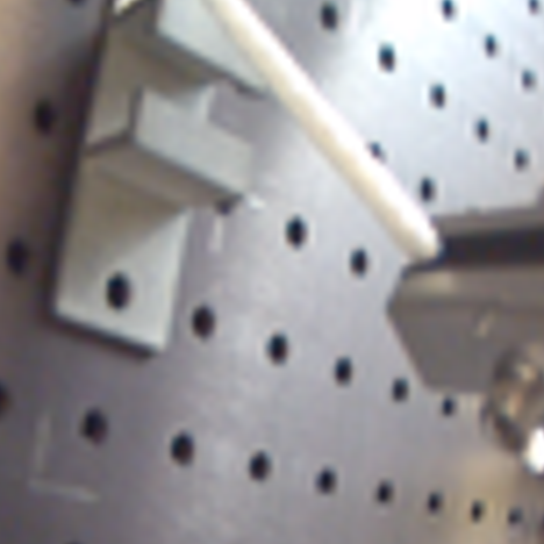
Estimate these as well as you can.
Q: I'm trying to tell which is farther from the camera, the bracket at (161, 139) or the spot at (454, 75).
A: the spot at (454, 75)
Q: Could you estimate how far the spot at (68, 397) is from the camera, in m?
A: 0.162 meters
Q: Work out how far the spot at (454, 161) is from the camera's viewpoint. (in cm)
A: 23.9 centimeters
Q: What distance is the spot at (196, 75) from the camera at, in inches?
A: 6.7 inches
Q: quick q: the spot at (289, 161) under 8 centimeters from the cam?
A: no
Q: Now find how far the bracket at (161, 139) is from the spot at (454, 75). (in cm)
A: 12.9 centimeters
